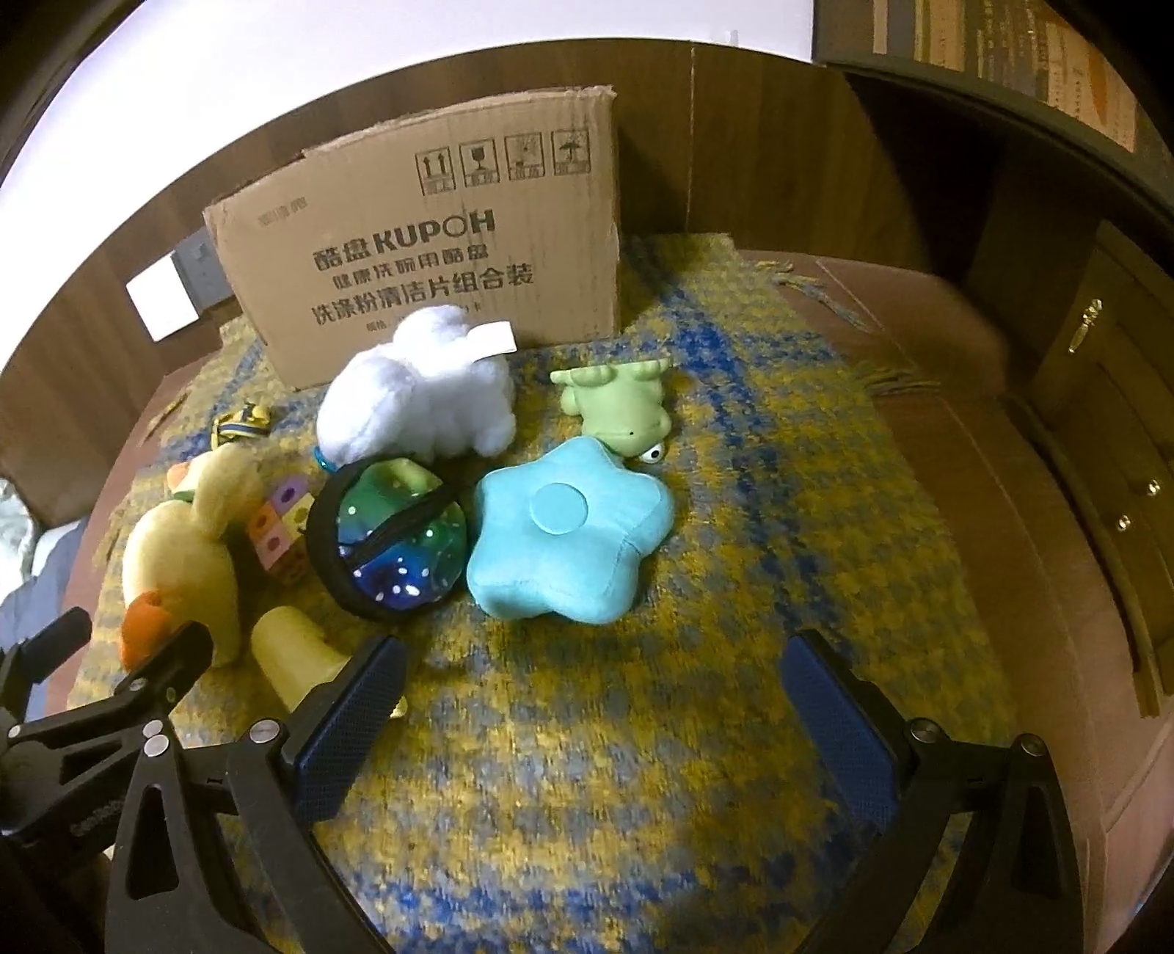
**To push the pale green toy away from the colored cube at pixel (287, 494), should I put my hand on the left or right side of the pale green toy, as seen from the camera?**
left

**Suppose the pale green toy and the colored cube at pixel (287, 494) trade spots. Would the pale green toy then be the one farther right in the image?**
no

